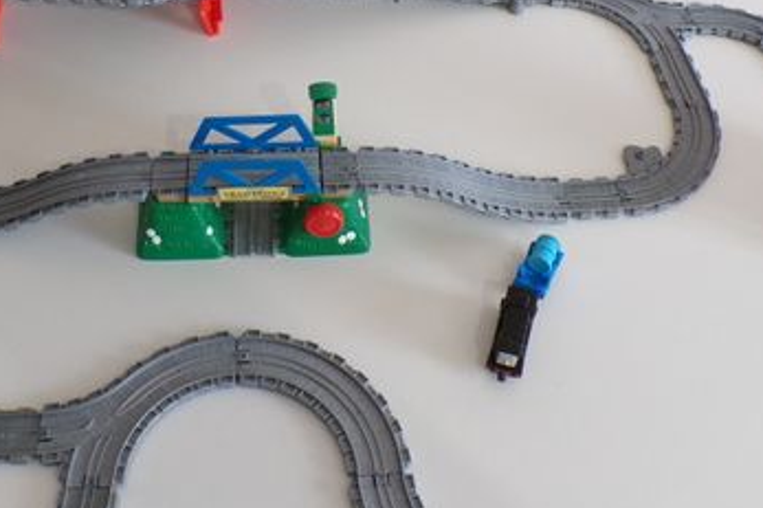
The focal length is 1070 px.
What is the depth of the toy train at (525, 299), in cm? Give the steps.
Opposite edges: (551, 235), (498, 379)
Real size ≈ 13.2 cm
Size in the image = √((551 - 498)² + (379 - 235)²) = 153 px
Depth = focal length · real size / size in the image = 1070 · 13.2 / 153 = 92.3 cm
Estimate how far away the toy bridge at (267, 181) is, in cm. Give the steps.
Opposite edges: (138, 211), (368, 211)
Real size ≈ 20.1 cm
Size in the image = 368 - 138 = 230 px
Depth = focal length · real size / size in the image = 1070 · 20.1 / 230 = 93.5 cm
